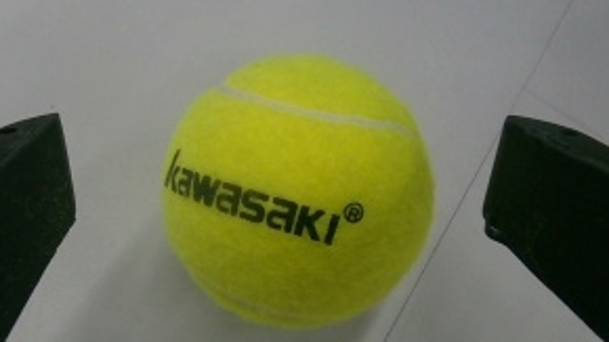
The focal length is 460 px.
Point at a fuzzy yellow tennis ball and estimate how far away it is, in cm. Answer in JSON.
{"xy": [299, 191], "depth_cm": 8.5}
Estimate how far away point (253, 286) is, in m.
0.09
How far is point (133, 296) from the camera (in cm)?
13.3
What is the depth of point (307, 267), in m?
0.09
